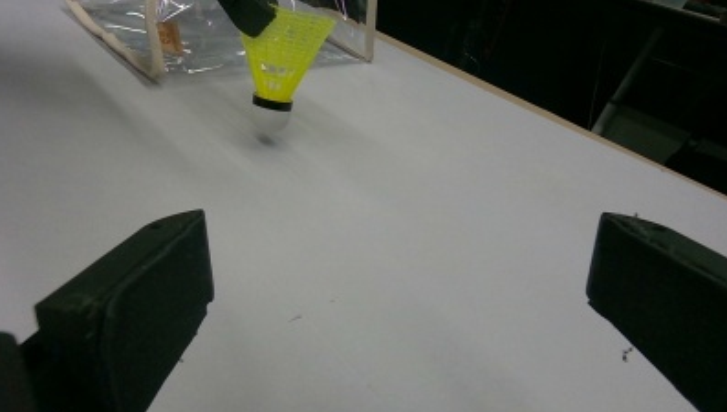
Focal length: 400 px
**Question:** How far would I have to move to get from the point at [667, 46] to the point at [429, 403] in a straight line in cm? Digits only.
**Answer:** 160.4

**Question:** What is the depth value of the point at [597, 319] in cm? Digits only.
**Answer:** 20.6

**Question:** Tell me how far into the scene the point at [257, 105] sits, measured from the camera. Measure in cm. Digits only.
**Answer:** 27.5

